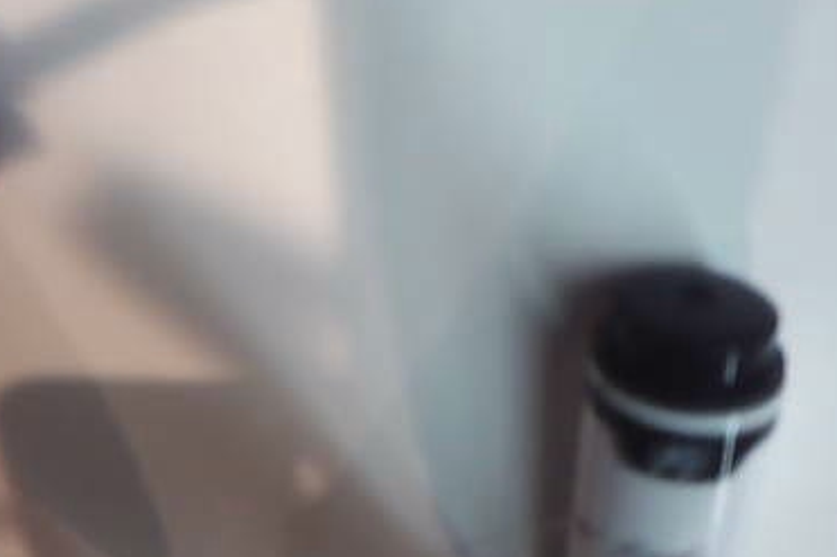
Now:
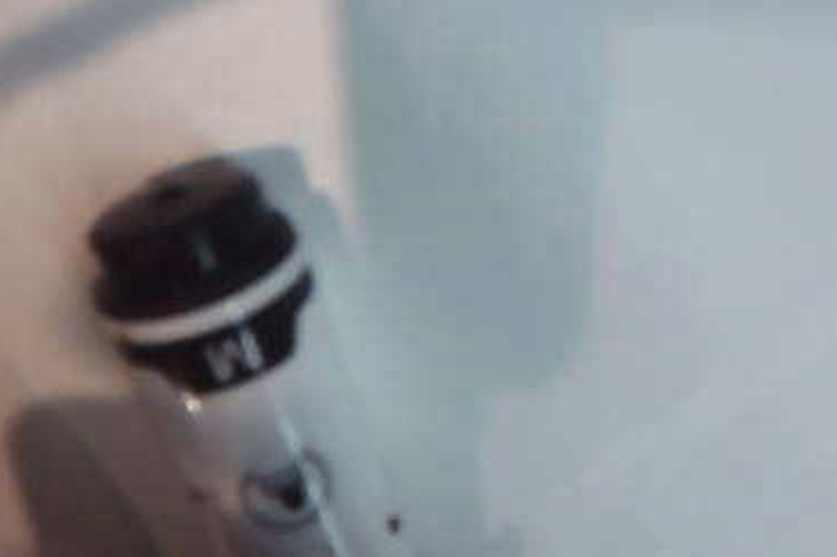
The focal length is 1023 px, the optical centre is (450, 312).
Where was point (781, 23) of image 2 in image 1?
out of view
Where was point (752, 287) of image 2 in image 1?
out of view
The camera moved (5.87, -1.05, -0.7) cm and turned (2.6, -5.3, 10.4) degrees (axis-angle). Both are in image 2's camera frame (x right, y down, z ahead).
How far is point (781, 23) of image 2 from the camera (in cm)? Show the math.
Match in image 1: out of view, so can't triangulate
Depth by eye ≈ 7.5 cm
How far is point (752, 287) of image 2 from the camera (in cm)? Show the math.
Match in image 1: out of view, so can't triangulate
Depth by eye ≈ 8.6 cm
